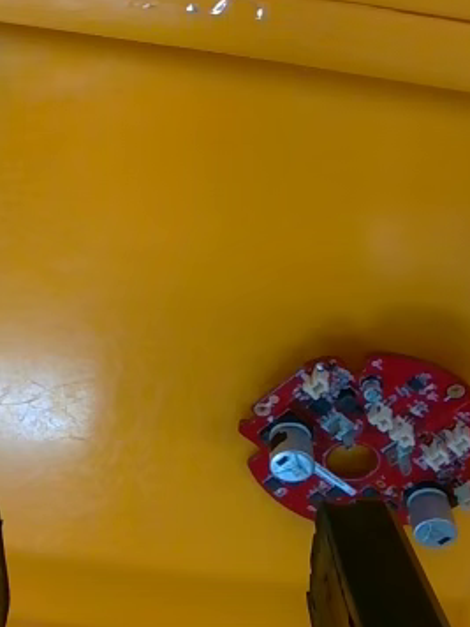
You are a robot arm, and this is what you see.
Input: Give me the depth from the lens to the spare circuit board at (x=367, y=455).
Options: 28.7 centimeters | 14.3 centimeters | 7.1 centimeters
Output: 28.7 centimeters
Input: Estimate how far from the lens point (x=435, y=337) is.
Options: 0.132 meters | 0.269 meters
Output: 0.269 meters
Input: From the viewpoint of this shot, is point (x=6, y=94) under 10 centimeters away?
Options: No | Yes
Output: No
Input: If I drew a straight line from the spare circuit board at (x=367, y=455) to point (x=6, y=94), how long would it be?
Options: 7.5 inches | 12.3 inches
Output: 7.5 inches
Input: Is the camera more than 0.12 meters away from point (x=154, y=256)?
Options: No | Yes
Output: Yes
